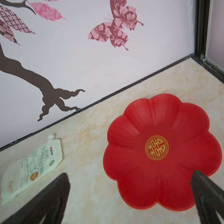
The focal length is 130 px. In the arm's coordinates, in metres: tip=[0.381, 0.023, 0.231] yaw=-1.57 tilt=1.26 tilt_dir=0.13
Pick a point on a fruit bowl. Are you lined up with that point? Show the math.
Fruit bowl: at (149, 120)
Where the gripper would land if lowered straight down: (171, 214)
Gap right in the image: about -0.012 m
Gap up in the image: about 0.199 m
Image right, in the arm's axes = (cos(yaw), sin(yaw)) = (cos(-1.57), sin(-1.57)) = (0.001, -1.000)
Image up, in the arm's axes = (-sin(yaw), cos(yaw)) = (1.000, 0.001)
Move = gap right * image right + gap up * image up = -0.012 * (0.001, -1.000) + 0.199 * (1.000, 0.001) = (0.199, 0.012) m
Goal = tip + move = (0.381, 0.023) + (0.199, 0.012) = (0.580, 0.035) m
Length of the move = sqrt(0.199^2 + 0.012^2) = 0.199 m
Lined up (within 0.02 m)? 0.199 >= 0.02, so no
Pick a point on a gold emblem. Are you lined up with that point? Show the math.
Gold emblem: at (157, 147)
Where the gripper would land if lowered straight down: (171, 214)
Gap right in the image: about -0.006 m
Gap up in the image: about 0.124 m
Image right, in the arm's axes = (cos(yaw), sin(yaw)) = (cos(-1.57), sin(-1.57)) = (0.001, -1.000)
Image up, in the arm's axes = (-sin(yaw), cos(yaw)) = (1.000, 0.001)
Move = gap right * image right + gap up * image up = -0.006 * (0.001, -1.000) + 0.124 * (1.000, 0.001) = (0.124, 0.006) m
Goal = tip + move = (0.381, 0.023) + (0.124, 0.006) = (0.505, 0.029) m
Length of the move = sqrt(0.124^2 + 0.006^2) = 0.124 m
Lined up (within 0.02 m)? 0.124 >= 0.02, so no
